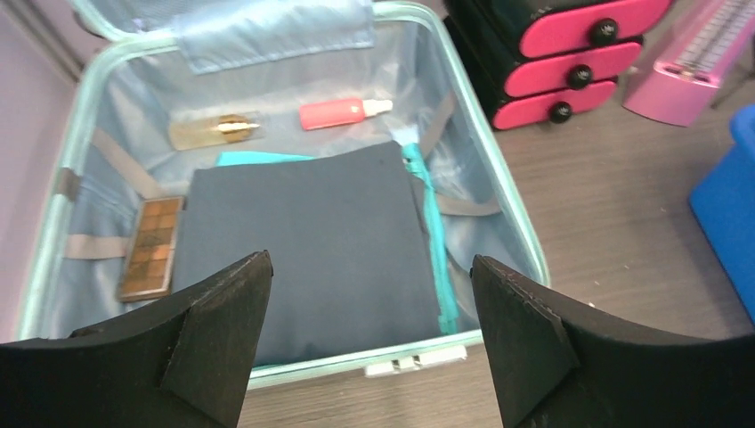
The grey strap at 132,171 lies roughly 0.417 m from the fingertips.
